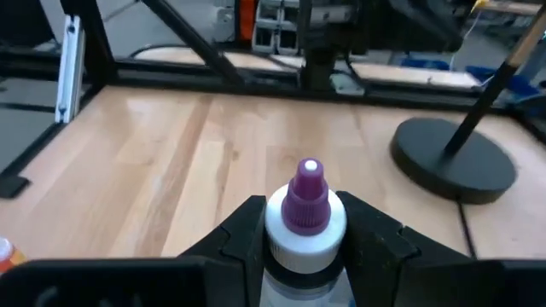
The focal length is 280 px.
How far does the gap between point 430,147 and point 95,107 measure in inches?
19.01

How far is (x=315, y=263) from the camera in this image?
85 millimetres

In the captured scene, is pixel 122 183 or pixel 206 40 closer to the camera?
pixel 122 183

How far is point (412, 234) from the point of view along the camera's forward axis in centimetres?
6.8

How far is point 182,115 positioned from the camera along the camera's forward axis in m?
0.417

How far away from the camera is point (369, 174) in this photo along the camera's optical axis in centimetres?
35.8

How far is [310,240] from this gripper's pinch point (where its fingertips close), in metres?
0.027

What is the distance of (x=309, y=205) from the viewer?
79 millimetres

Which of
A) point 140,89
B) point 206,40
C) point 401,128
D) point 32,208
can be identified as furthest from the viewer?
point 140,89

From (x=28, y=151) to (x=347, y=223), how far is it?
40.7cm

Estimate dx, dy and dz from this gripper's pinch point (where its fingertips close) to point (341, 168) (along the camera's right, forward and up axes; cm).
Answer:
(7.6, 25.3, 0.1)

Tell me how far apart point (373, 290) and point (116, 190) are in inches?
12.00

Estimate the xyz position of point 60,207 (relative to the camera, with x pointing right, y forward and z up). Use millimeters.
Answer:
(-218, 281, -54)

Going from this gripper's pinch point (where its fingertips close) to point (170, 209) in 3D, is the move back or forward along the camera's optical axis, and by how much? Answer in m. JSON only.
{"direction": "forward", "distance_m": 0.181}

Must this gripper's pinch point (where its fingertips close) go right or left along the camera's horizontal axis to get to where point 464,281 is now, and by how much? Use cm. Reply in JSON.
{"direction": "right", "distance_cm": 1.8}

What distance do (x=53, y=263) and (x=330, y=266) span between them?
0.075 meters

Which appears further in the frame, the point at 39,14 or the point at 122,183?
the point at 39,14

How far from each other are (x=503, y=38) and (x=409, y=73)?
386.2 centimetres

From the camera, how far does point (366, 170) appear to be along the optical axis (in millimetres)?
363

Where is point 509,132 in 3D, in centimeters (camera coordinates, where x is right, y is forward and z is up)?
(39.5, 46.3, 3.7)

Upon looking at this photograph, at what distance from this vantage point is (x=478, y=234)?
0.301 meters

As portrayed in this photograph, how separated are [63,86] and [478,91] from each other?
0.699 metres

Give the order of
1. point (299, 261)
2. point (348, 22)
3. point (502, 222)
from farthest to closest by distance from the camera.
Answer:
point (502, 222)
point (348, 22)
point (299, 261)

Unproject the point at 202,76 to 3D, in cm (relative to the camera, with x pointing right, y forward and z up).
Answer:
(-12.4, 47.6, 13.5)

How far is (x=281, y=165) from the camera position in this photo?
0.355m

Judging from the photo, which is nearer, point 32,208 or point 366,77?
point 32,208

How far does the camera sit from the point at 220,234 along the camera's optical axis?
0.071 m
